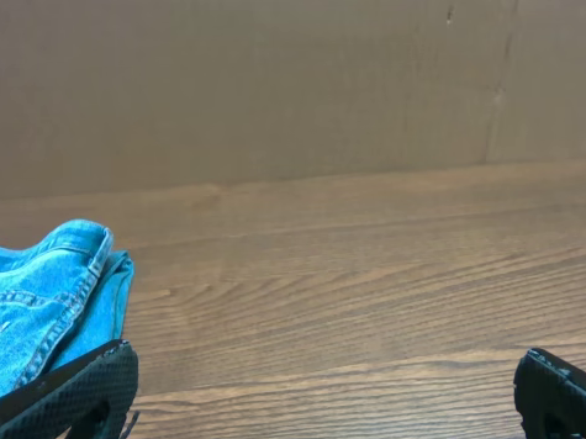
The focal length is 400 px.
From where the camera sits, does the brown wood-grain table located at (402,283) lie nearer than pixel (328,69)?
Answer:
Yes.
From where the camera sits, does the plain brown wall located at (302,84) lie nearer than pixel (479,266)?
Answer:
No.
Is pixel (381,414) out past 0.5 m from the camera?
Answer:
No.
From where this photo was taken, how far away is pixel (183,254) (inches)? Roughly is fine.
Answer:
18 in.
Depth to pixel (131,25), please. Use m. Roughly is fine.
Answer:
0.50 m.
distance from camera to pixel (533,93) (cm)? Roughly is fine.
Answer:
59 cm.
